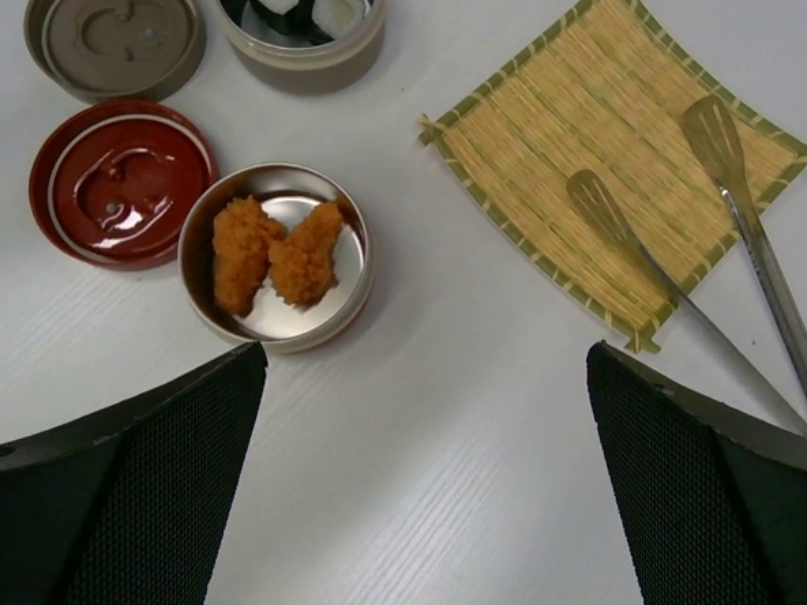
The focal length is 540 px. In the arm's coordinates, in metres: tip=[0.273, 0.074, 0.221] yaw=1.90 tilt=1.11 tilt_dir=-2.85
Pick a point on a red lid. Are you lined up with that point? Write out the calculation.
Red lid: at (119, 176)
Spot straight below the gripper: (397, 388)
Error right in the image ≈ -0.192 m
Error up in the image ≈ 0.137 m
Image right, in the arm's axes = (cos(yaw), sin(yaw)) = (cos(1.90), sin(1.90)) = (-0.323, 0.946)
Image up, in the arm's axes = (-sin(yaw), cos(yaw)) = (-0.946, -0.323)
Move = error right × image right + error up × image up = -0.192 × (-0.323, 0.946) + 0.137 × (-0.946, -0.323) = (-0.068, -0.226) m
Goal = tip + move = (0.273, 0.074) + (-0.068, -0.226) = (0.205, -0.152) m
Distance to move = √((-0.068)² + (-0.226)²) = 0.236 m
Lined up (within 0.02 m)? 0.236 ≥ 0.02, so no
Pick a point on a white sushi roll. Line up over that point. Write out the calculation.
White sushi roll: at (337, 11)
Spot straight below the gripper: (397, 388)
Error right in the image ≈ -0.048 m
Error up in the image ≈ 0.248 m
Image right, in the arm's axes = (cos(yaw), sin(yaw)) = (cos(1.90), sin(1.90)) = (-0.323, 0.946)
Image up, in the arm's axes = (-sin(yaw), cos(yaw)) = (-0.946, -0.323)
Move = error right × image right + error up × image up = -0.048 × (-0.323, 0.946) + 0.248 × (-0.946, -0.323) = (-0.219, -0.126) m
Goal = tip + move = (0.273, 0.074) + (-0.219, -0.126) = (0.054, -0.052) m
Distance to move = √((-0.219)² + (-0.126)²) = 0.253 m
Lined up already (within 0.02 m)? 0.253 ≥ 0.02, so no
